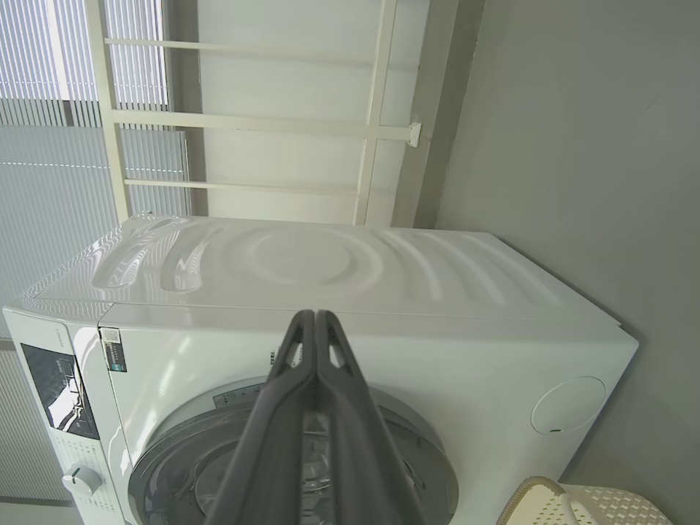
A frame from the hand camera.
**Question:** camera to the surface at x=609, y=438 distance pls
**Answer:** Maybe 51.6 cm.

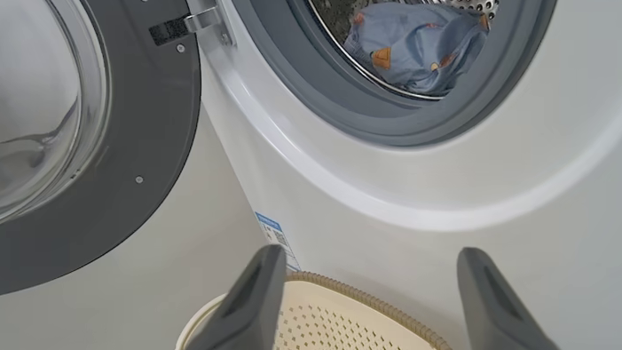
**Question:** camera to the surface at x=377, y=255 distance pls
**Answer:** Maybe 46.3 cm.

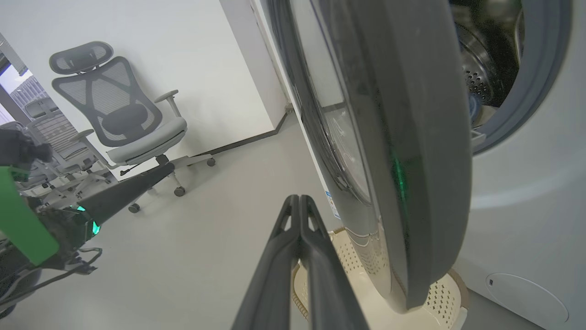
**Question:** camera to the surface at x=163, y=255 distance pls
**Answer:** Maybe 81.7 cm.

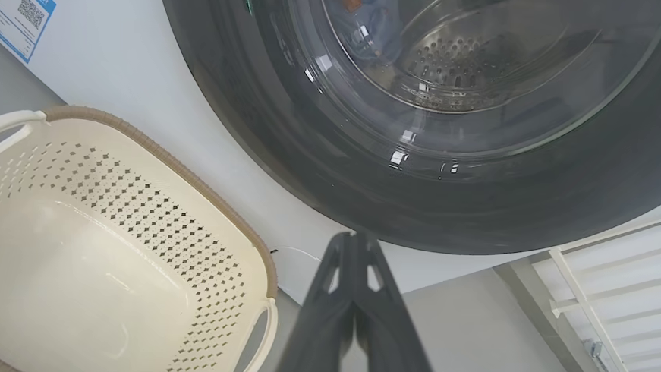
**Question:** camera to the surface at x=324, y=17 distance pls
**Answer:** Maybe 33.7 cm.

